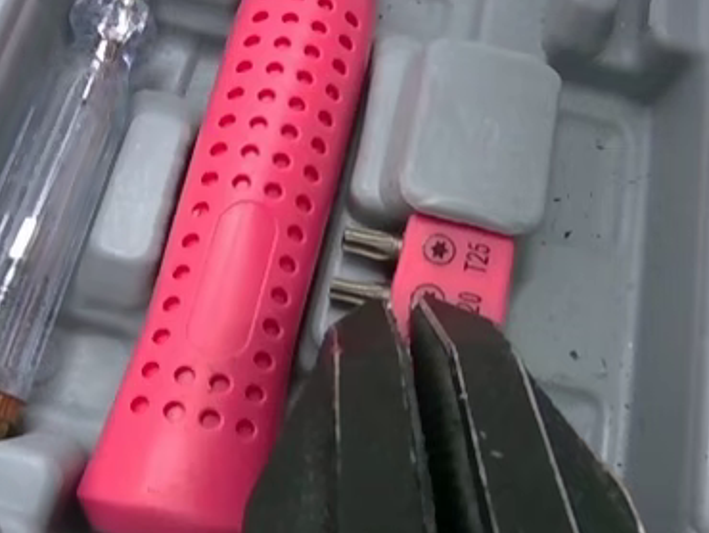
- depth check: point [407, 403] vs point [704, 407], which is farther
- Point [704, 407].
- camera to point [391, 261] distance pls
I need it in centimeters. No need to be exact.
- 11 centimetres.
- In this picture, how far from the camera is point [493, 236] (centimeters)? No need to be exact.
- 11 centimetres.
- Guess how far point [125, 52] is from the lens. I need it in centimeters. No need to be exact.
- 12 centimetres.
